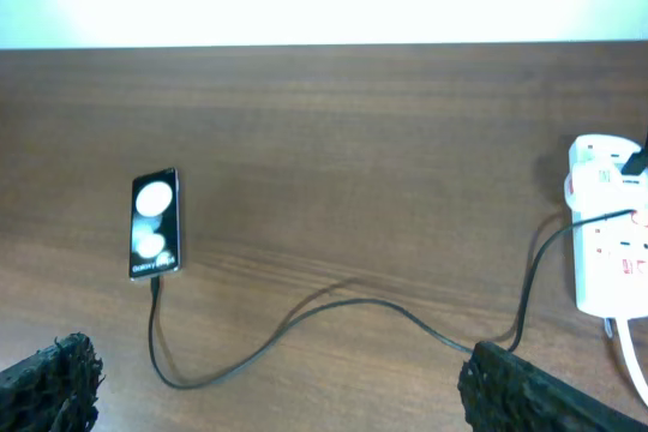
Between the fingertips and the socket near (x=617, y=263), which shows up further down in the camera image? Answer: The fingertips.
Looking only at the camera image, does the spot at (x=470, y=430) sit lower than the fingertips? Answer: Yes.
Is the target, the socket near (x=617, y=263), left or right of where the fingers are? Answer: right
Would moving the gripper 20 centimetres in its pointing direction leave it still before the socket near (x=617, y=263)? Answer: Yes.
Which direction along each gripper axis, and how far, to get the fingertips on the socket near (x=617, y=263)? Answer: Right 32.2 centimetres; down 12.8 centimetres; forward 25.2 centimetres.
